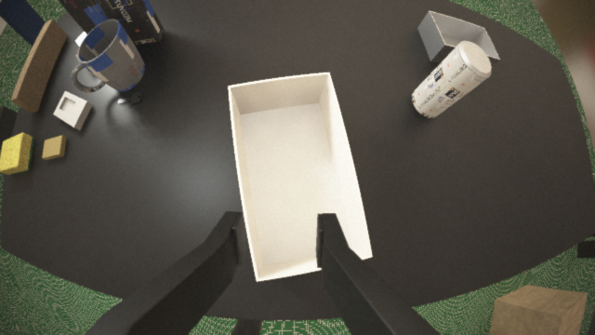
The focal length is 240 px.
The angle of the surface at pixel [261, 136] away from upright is 90 degrees.
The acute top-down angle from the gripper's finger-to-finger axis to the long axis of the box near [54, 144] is 7 degrees.
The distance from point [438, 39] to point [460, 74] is 6.2 inches.
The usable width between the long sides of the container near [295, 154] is 4.2 inches.
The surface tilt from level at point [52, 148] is 0 degrees.
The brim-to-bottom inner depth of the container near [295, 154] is 2.8 inches.
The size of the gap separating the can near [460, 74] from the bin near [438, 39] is 2.8 inches.
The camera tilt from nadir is 13 degrees.
